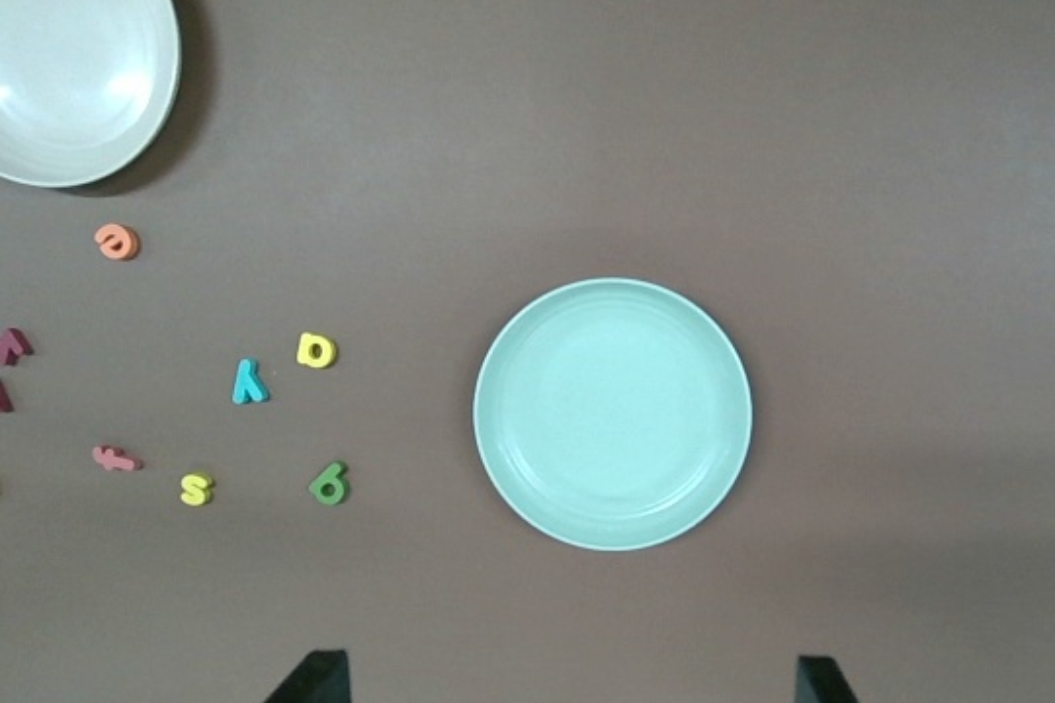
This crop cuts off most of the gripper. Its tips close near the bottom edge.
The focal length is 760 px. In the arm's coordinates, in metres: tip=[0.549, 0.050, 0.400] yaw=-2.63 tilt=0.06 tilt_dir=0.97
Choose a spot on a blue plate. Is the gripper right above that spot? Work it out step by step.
Blue plate: at (614, 393)
Going straight down, the gripper lands at: (639, 401)
Gap right in the picture ≈ -0.018 m
Gap up in the picture ≈ 0.007 m
Picture right, in the arm's axes = (cos(yaw), sin(yaw)) = (cos(-2.63), sin(-2.63)) = (-0.872, -0.490)
Picture up, in the arm's axes = (-sin(yaw), cos(yaw)) = (0.490, -0.872)
Move = gap right × picture right + gap up × picture up = -0.018 × (-0.872, -0.490) + 0.007 × (0.490, -0.872) = (0.019, 0.003) m
Target = tip + move = (0.549, 0.050) + (0.019, 0.003) = (0.568, 0.053) m
Length of the move = √(0.019² + 0.003²) = 0.019 m
Lined up (within 0.02 m)? 0.019 < 0.02, so yes
